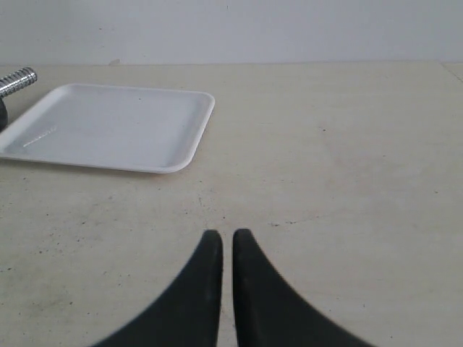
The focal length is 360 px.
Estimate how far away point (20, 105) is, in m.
0.55
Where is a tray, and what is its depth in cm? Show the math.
Location: (119, 128)
Edge pixels: (16, 121), (201, 134)
Span in the image = √((201 - 16)² + (134 - 121)²) = 185 px
Physical span ≈ 26.1 cm
Depth = focal length · physical span / span in the image = 360 · 26.1 / 185 = 50.8 cm
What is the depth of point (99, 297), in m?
0.29
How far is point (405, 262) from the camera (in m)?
0.31
